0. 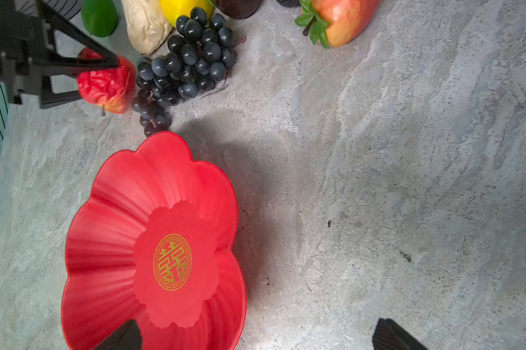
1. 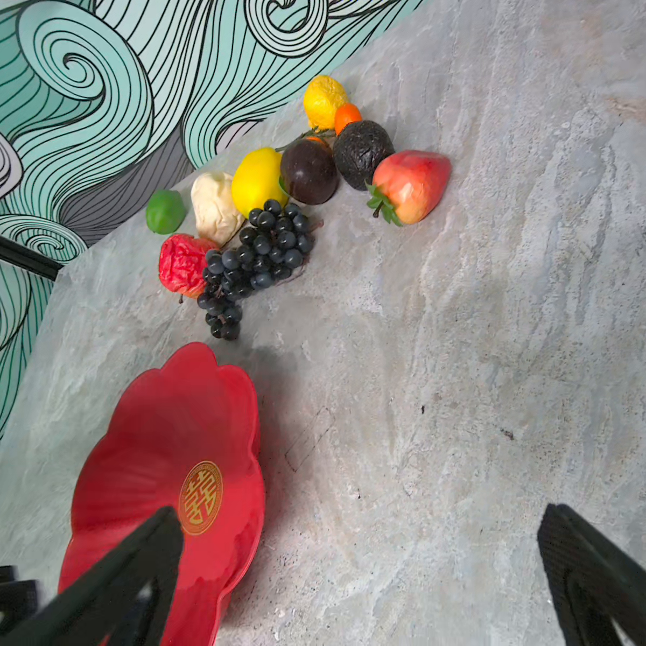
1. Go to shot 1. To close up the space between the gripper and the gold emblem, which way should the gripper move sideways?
left
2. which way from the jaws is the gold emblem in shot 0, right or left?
left
